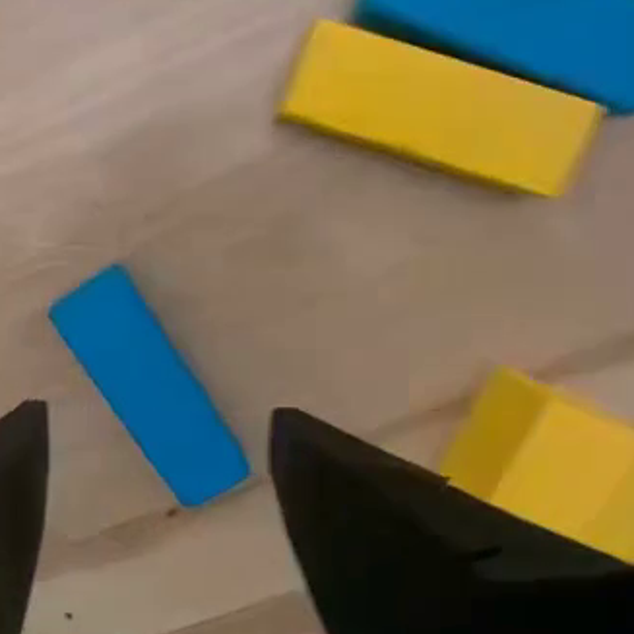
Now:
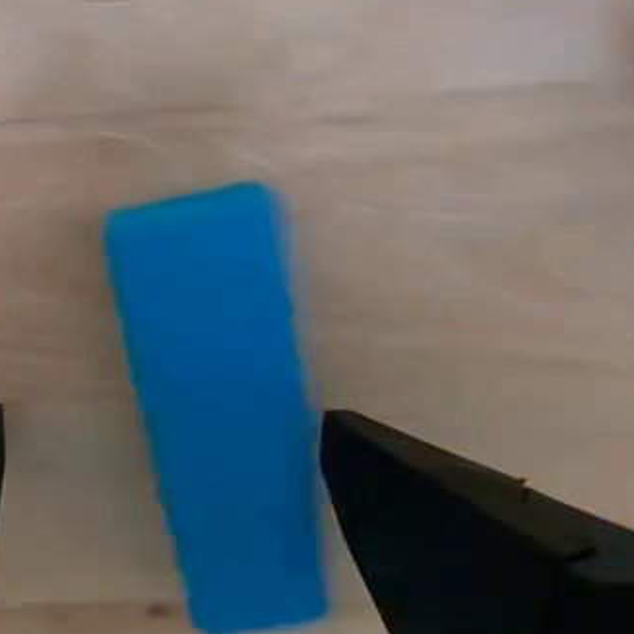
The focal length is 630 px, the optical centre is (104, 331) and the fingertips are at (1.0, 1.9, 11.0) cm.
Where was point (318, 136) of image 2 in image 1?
[140, 229]
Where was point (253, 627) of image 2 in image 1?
[210, 493]
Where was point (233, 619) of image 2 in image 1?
[197, 492]
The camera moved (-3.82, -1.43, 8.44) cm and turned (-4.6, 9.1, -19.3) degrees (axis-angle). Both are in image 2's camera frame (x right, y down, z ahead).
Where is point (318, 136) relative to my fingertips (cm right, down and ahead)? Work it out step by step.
In image 1: (140, 229)
Lens distortion: small
With the camera's turn undone = (140, 229) rotated by (4.6, -9.1, 19.3) degrees = (82, 178)
Parallax in x = 82 - 318 = -236 px
Pixels from centre = 82 - 104 = -22 px
Depth = (focal length × move right - pixels from centre × move ahead) / parallax = (630 × (-3.82) - (-22) × 8.44) / (-236) = (-2406.6 - (-185.68)) / (-236) = -2220.92 / (-236) = 9.4 cm
Right of the camera = (x - centre x) × depth / focal length = (318 - 104) × 9.4 / 630 = 3.2 cm
Down from the camera = (y - centre y) × depth / focal length = (136 - 331) × 9.4 / 630 = -2.9 cm
From the fingertips = (right, down, depth) - fingertips = (3.2, -2.9, 9.4) - (1.0, 1.9, 11.0) = (2.2, -4.8, -1.6) cm
Between the fingers? no
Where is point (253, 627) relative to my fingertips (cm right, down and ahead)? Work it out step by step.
In image 1: (210, 493)
Lens distortion: small
With the camera's turn undone = (210, 493) rotated by (4.6, -9.1, 19.3) degrees = (60, 449)
Parallax in x = 60 - 253 = -193 px
Pixels from centre = 60 - 104 = -44 px
Depth = (focal length × move right - pixels from centre × move ahead) / parallax = (630 × (-3.82) - (-44) × 8.44) / (-193) = (-2406.6 - (-371.36)) / (-193) = -2035.24 / (-193) = 10.5 cm
Right of the camera = (x - centre x) × depth / focal length = (253 - 104) × 10.5 / 630 = 2.5 cm
Down from the camera = (y - centre y) × depth / focal length = (627 - 331) × 10.5 / 630 = 4.9 cm
From the fingertips = (right, down, depth) - fingertips = (2.5, 4.9, 10.5) - (1.0, 1.9, 11.0) = (1.5, 3.0, -0.5) cm
Between the fingers? no
